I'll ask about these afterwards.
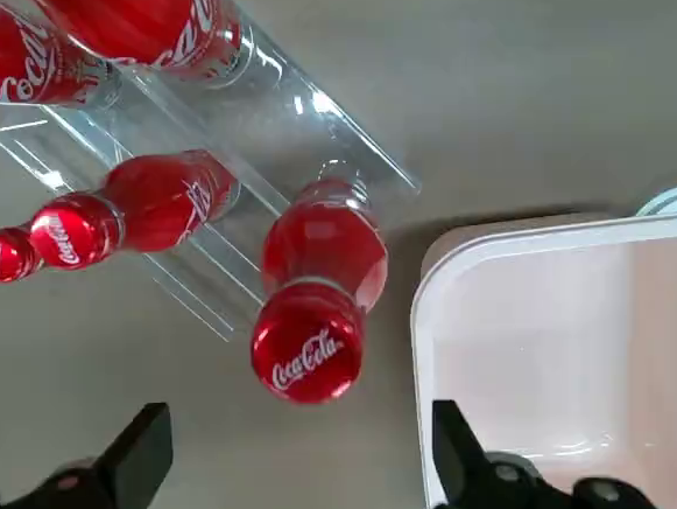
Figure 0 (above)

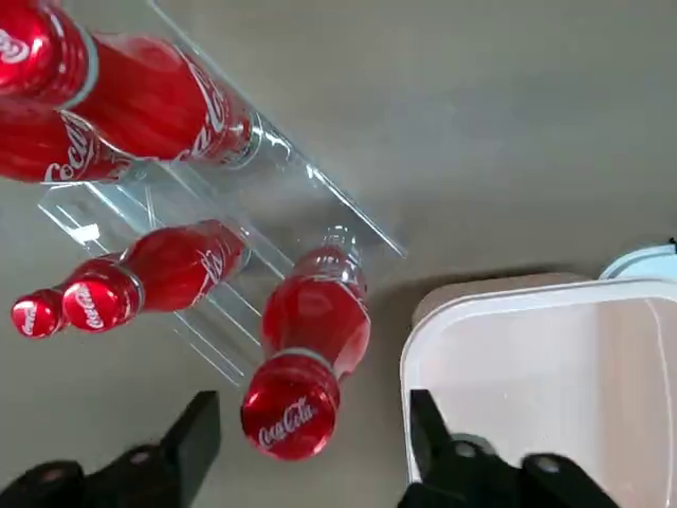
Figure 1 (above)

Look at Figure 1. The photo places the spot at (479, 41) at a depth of 39.4cm.
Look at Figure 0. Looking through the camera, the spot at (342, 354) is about 11.0cm away.
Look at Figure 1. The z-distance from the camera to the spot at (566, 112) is 40.1cm.
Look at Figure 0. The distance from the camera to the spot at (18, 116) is 41.8cm.
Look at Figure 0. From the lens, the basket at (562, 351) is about 46.0cm away.
